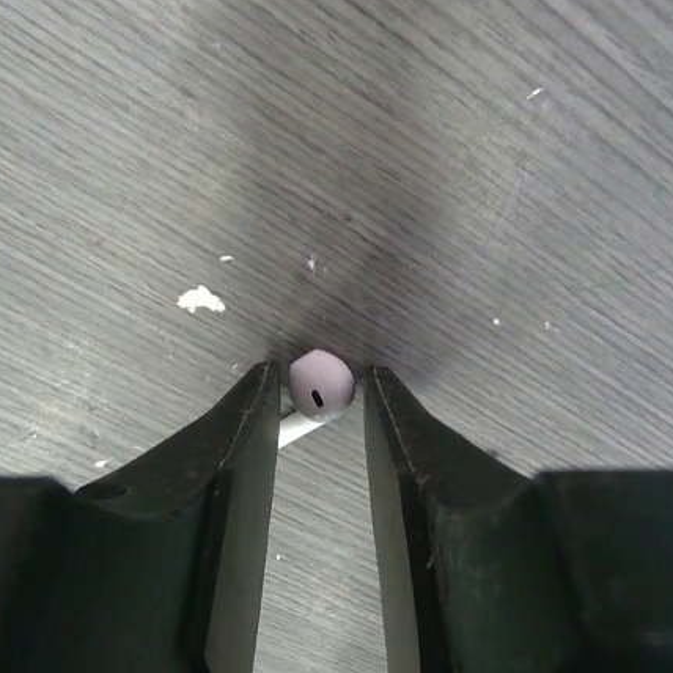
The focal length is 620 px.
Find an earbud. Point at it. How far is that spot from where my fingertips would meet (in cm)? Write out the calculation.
Where the fingertips would meet: at (320, 376), depth ≈ 14.9 cm
Earbud: at (323, 382), depth ≈ 14.5 cm
Forward = object depth - fingertip depth = 14.5 - 14.9 = -0.4 cm
Right of the fingertips ≈ 0.1 cm
Down from the fingertips ≈ 0.1 cm
Straight-line distance = √(forward² + right² + down²) = √((-0.4)² + 0.1² + 0.1²) = 0.4 cm
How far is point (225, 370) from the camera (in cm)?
15.1
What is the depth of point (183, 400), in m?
0.156
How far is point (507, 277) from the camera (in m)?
0.136
